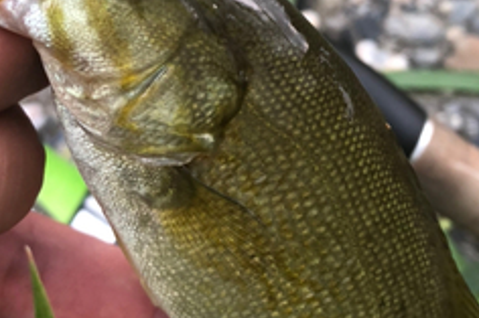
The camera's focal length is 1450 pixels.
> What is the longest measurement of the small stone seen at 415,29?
0.022 meters.
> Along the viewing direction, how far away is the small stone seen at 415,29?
0.528 meters.
